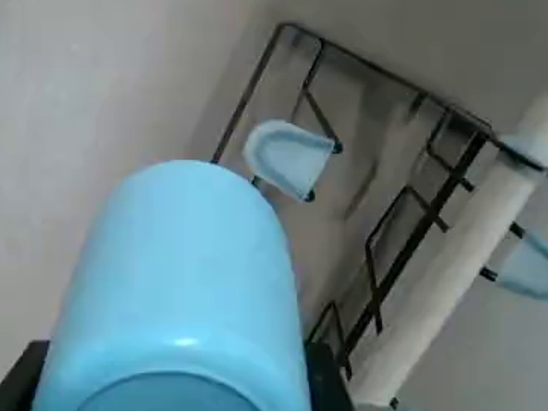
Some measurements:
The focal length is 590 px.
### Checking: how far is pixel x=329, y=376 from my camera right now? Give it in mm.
128

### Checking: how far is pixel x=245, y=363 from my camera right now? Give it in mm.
110

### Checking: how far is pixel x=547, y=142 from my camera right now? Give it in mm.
166

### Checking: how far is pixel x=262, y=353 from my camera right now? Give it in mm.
113

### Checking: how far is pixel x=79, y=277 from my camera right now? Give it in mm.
137

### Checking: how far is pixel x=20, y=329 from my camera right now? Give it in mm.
366

